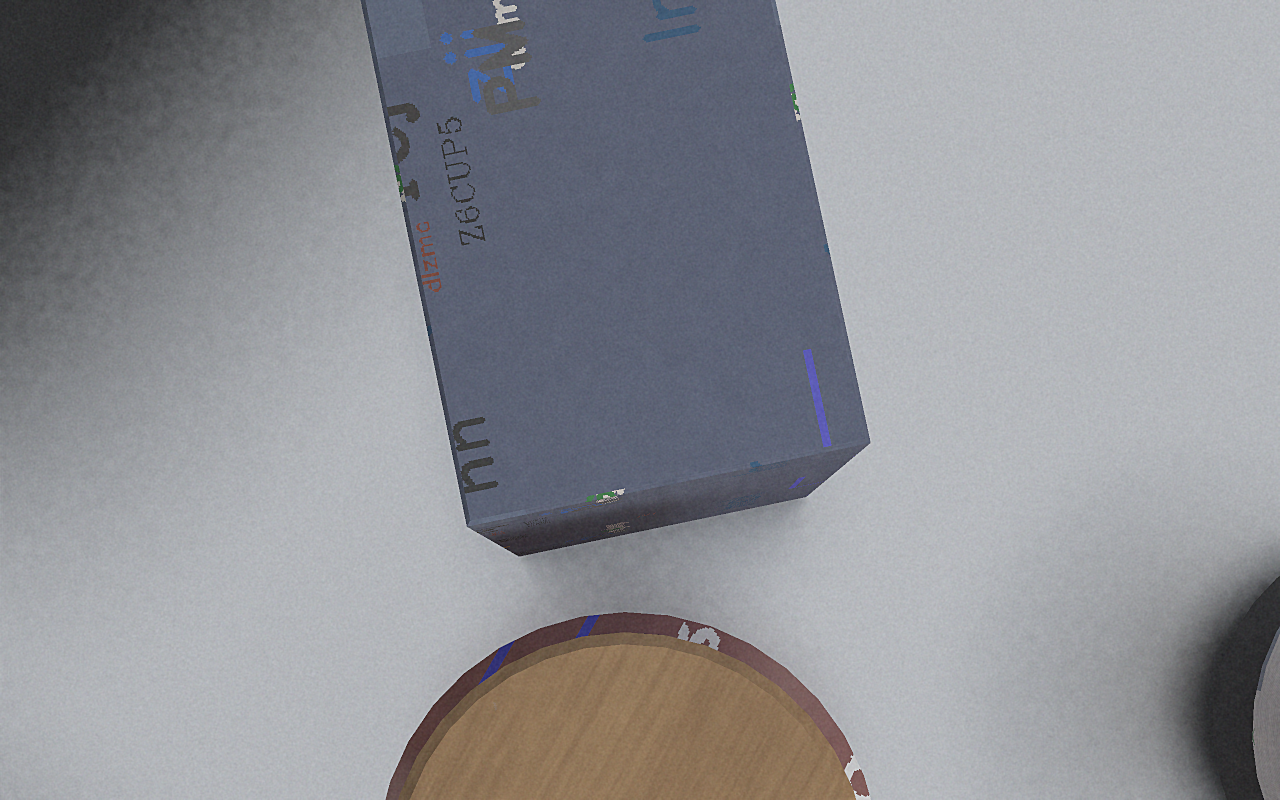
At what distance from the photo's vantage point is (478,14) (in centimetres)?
43.0

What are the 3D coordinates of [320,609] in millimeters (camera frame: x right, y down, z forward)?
(-71, 47, 597)

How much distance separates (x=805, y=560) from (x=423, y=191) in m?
0.197

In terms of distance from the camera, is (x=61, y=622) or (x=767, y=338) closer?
(x=767, y=338)

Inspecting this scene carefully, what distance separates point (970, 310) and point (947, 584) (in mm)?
62

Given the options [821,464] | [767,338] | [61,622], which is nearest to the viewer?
[767,338]

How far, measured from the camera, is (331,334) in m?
0.602

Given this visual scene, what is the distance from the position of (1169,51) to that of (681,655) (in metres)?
0.230

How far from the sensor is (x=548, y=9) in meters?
0.430

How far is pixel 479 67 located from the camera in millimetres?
429

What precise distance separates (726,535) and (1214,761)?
119mm

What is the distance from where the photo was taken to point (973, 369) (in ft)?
1.971

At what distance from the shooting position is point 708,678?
44.7cm

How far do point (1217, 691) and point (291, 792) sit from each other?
206 mm

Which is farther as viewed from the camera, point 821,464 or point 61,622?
point 61,622

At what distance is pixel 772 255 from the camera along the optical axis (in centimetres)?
42.7

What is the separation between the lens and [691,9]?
0.430 metres

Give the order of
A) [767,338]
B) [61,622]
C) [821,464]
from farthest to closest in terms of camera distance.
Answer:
[61,622], [821,464], [767,338]

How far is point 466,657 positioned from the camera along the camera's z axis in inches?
23.45

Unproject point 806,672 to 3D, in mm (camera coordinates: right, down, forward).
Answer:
(37, 61, 595)

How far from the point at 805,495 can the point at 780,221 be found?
16.8 centimetres

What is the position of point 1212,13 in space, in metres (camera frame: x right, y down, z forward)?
(0.130, -0.088, 0.608)
